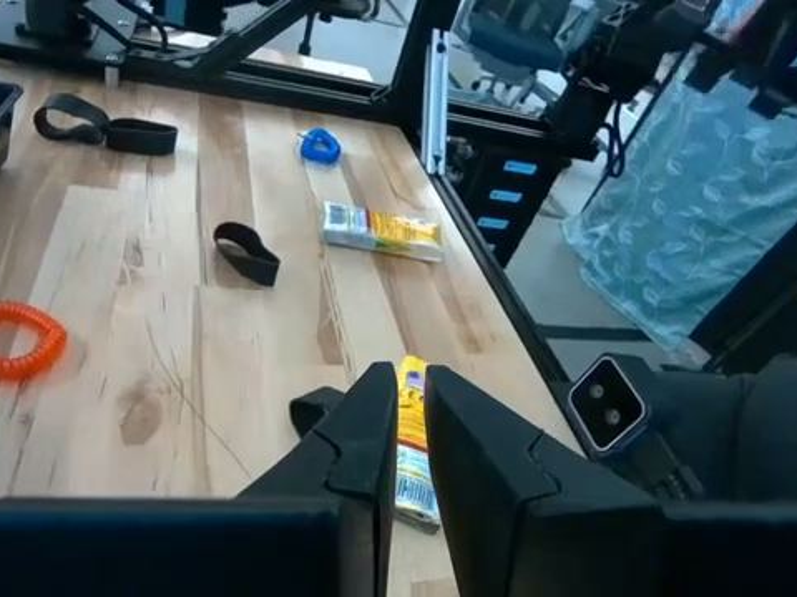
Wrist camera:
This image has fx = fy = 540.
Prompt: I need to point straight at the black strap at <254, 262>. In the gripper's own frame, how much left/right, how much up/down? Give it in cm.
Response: 8.0 centimetres left, 4.0 centimetres down

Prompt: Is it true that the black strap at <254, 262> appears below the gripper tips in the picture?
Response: no

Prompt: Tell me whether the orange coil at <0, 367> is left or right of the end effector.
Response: left

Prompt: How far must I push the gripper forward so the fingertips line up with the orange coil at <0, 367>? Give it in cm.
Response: about 13.2 centimetres

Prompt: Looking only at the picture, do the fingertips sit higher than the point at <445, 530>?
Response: yes

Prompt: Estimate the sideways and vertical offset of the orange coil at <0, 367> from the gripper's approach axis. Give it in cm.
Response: 18.3 centimetres left, 6.1 centimetres down

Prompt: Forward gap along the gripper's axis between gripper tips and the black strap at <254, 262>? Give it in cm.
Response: about 24.4 centimetres

